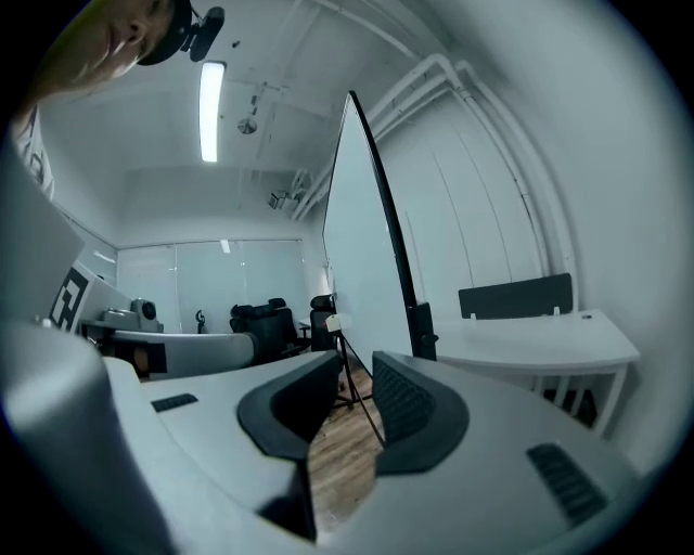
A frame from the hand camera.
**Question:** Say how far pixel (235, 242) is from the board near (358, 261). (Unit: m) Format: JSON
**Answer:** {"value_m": 2.85}

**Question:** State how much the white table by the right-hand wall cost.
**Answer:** The photo can't show what the table cost, so I can't tell.

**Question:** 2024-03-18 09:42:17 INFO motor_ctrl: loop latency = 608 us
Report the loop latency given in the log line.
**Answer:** 608 us

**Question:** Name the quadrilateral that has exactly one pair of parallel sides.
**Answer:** A trapezoid (trapezium)

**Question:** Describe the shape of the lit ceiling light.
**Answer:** A long, narrow rectangle

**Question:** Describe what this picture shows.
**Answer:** A fisheye view of an office-like room with white desks, black chairs, a tall upright panel, exposed pipes and part of a person's face at the upper left, with dark gripper fingers in the foreground.

